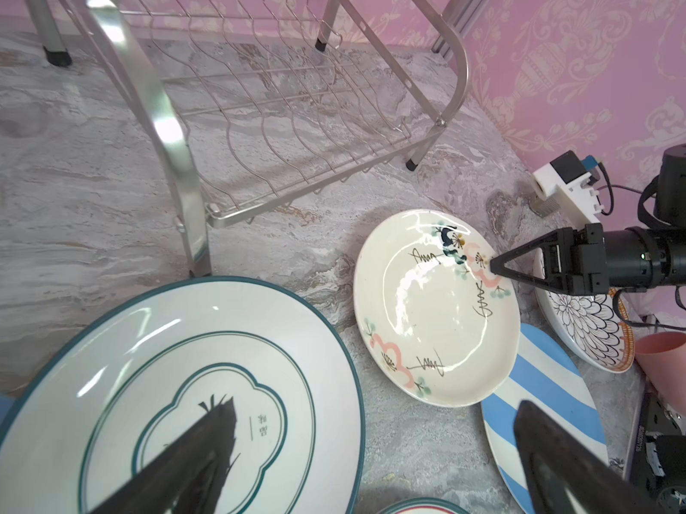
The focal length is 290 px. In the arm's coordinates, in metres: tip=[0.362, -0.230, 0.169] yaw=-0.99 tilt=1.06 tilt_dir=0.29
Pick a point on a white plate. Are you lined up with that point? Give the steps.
White plate: at (436, 311)
Going straight down, the gripper lands at: (273, 427)
Error right in the image: about 0.164 m
Error up in the image: about 0.109 m
Image right, in the arm's axes = (cos(yaw), sin(yaw)) = (cos(-0.99), sin(-0.99)) = (0.549, -0.836)
Image up, in the arm's axes = (-sin(yaw), cos(yaw)) = (0.836, 0.549)
Move = error right * image right + error up * image up = 0.164 * (0.549, -0.836) + 0.109 * (0.836, 0.549) = (0.181, -0.077) m
Target = tip + move = (0.362, -0.230) + (0.181, -0.077) = (0.543, -0.307) m
Distance to move = sqrt(0.181^2 + (-0.077)^2) = 0.197 m
Lined up (within 0.02 m)? 0.197 >= 0.02, so no
